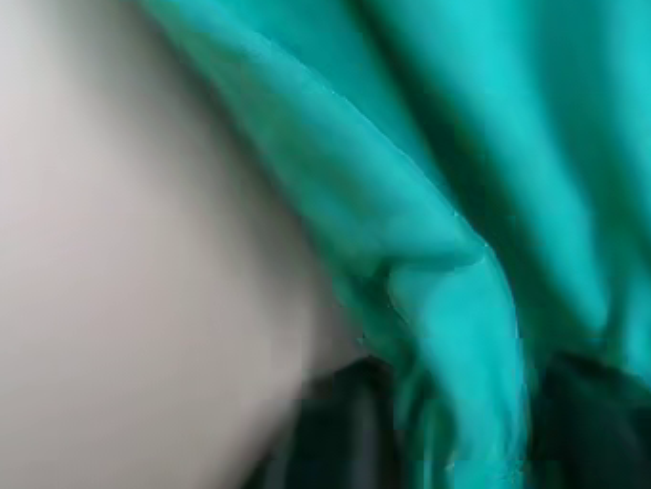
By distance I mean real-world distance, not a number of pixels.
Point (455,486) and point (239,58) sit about 5.2 centimeters from each other.
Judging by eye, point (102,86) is 10.7 centimeters from the camera.
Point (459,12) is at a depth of 9.1 centimeters.
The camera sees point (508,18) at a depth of 9.2 centimeters.
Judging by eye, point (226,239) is 9.7 centimeters from the camera.
